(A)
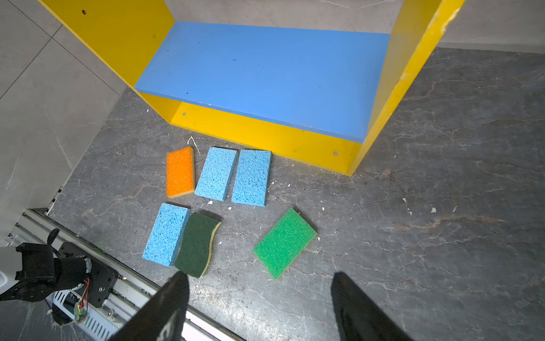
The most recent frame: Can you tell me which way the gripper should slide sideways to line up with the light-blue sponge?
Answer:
Left.
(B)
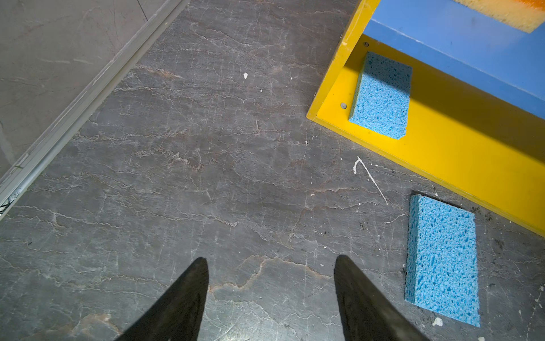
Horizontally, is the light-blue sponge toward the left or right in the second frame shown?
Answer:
Right.
